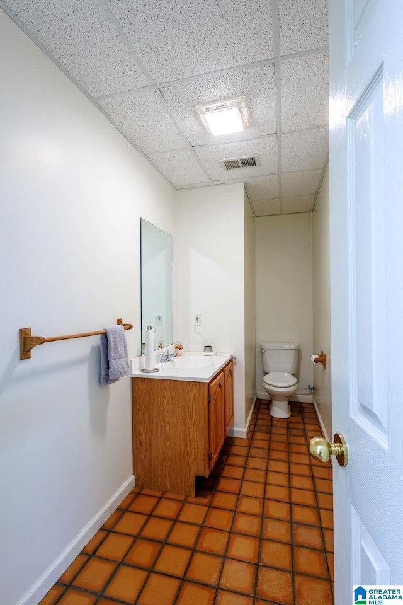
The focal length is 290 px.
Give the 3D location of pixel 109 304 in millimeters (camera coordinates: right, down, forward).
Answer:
(-585, 14, 1840)

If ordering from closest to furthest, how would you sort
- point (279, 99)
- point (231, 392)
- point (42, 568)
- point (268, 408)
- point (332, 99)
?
point (332, 99) < point (42, 568) < point (279, 99) < point (231, 392) < point (268, 408)

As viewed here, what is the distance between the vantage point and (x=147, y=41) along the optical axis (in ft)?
4.33

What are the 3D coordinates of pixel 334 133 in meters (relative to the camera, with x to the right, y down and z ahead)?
(0.33, -0.42, 0.73)

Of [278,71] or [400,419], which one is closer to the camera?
[400,419]

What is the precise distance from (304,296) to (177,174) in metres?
2.20

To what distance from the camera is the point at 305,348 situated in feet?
12.3

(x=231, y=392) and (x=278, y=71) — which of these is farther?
(x=231, y=392)

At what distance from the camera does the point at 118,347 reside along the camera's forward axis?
1.77 metres

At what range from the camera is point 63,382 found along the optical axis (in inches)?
57.5

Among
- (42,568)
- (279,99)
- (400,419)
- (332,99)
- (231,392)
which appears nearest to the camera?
(400,419)

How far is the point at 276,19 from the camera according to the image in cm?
122

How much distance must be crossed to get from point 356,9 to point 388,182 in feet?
1.39

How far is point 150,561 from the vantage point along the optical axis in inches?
57.5

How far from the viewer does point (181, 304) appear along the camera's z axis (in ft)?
9.80

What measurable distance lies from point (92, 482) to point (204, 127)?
230 cm

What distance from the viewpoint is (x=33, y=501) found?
1253mm

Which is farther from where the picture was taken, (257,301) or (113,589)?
(257,301)

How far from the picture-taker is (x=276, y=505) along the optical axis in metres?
1.87

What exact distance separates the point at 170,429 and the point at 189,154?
6.84ft

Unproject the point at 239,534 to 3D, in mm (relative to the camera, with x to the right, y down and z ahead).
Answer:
(215, 1308, 1639)

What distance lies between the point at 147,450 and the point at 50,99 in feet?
7.13

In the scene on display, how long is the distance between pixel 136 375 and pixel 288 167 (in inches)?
84.0
